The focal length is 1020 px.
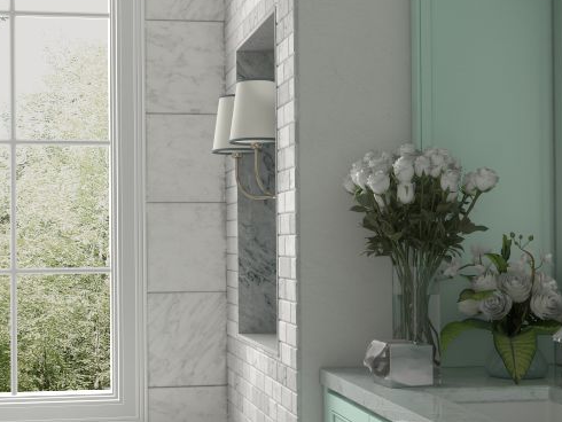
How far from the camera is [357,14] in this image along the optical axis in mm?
3064

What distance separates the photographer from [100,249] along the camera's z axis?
9.08 metres

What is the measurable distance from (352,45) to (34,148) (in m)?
6.40

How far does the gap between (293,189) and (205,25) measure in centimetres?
138

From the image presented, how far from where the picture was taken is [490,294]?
2.75 meters

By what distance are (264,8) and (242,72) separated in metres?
0.53

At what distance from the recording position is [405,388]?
2.60m

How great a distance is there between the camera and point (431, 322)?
9.13 ft

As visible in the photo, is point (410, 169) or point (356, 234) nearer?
point (410, 169)

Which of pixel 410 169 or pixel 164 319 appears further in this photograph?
pixel 164 319

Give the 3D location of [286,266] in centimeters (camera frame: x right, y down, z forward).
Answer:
(1, 17, 312)

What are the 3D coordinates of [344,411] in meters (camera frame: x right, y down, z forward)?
(0.17, 0.54, 2.77)

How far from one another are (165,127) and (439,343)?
5.75ft

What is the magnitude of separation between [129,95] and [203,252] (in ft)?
2.32

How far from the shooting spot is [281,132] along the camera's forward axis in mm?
3177

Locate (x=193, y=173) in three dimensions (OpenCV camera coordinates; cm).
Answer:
(-36, -15, 416)

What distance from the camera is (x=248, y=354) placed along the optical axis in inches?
146

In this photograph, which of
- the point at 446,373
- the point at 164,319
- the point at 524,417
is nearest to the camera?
the point at 524,417

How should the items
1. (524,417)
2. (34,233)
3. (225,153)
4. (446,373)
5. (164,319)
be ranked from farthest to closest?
1. (34,233)
2. (164,319)
3. (225,153)
4. (446,373)
5. (524,417)

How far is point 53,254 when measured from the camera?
354 inches

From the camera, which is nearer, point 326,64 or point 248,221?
point 326,64

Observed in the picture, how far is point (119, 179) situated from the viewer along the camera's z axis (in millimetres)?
4087

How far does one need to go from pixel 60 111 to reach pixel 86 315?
1853 millimetres
